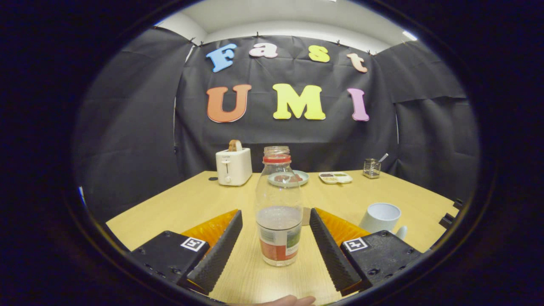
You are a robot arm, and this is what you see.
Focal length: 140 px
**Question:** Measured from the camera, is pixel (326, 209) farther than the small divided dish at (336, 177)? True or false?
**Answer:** False.

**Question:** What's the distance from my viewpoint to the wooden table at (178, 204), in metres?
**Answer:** 0.371

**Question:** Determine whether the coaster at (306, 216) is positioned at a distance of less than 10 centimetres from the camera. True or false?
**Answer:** False.

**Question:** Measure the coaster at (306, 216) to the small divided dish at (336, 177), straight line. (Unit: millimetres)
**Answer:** 378

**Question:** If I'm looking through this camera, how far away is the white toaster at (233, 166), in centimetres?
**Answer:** 57.0

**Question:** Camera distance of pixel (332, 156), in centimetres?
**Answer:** 88.3

